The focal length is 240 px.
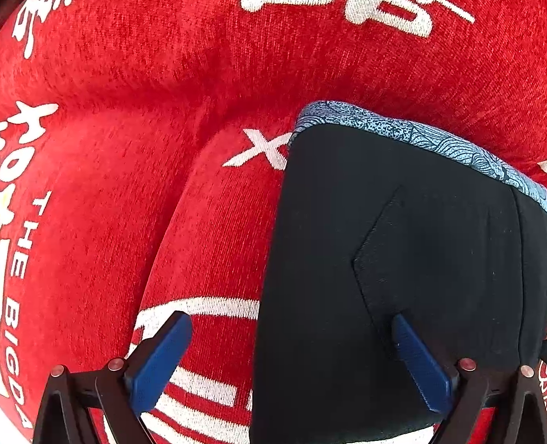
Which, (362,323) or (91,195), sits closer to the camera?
(362,323)

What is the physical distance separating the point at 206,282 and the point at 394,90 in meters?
0.214

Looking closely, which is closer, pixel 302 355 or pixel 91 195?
pixel 302 355

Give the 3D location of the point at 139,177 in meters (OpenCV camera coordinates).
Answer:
(-0.132, -0.046, 0.210)

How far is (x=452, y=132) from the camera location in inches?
6.98

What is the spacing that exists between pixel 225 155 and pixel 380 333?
195mm

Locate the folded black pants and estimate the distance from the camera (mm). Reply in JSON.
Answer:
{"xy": [367, 270], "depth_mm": 110}

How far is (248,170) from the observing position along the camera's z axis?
0.207 meters

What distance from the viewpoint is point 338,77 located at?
16.9cm

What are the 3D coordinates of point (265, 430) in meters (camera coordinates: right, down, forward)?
(-0.006, 0.097, 0.083)

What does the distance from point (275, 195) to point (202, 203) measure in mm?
64

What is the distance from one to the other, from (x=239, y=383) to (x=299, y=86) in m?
0.233

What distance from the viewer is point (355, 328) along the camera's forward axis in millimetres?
102

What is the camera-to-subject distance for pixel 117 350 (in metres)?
0.151

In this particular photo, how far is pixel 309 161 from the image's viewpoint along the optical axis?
0.127 m

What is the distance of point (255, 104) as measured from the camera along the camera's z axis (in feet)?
0.709

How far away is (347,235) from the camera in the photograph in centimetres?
11.3

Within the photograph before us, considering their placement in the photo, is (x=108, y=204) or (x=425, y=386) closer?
(x=425, y=386)
